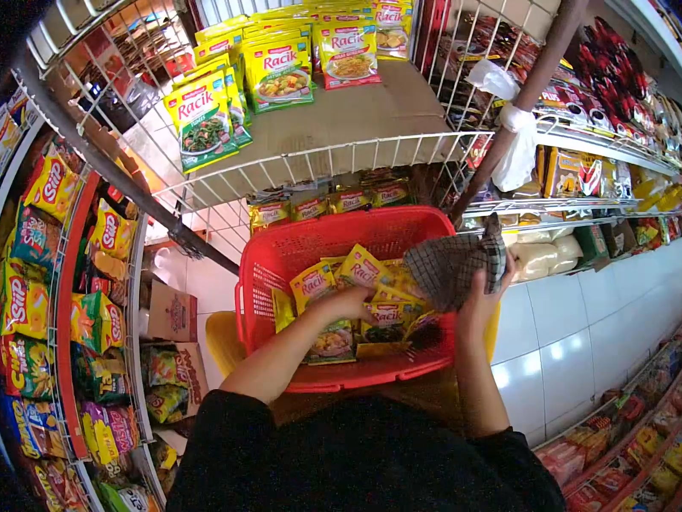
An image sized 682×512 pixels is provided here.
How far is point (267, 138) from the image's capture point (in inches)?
14.50

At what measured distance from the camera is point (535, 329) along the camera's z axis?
0.940 metres

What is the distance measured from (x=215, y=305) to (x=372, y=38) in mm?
1193

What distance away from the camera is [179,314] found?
0.944 metres

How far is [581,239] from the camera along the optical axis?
74.1 cm

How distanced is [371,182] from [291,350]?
464mm

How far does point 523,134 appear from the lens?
0.232 m

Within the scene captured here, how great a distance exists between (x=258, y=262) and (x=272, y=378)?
22.9cm

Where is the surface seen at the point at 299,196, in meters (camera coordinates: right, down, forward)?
(-0.109, -0.156, 0.675)

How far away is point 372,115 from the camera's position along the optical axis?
0.369m

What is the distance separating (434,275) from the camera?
0.416 m

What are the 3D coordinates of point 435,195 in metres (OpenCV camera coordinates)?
(0.226, -0.147, 0.593)

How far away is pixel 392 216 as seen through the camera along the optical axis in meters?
0.500

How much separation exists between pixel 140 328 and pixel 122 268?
211 mm

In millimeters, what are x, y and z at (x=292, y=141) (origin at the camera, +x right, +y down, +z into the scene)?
(-74, -170, 360)

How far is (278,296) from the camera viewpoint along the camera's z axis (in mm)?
552
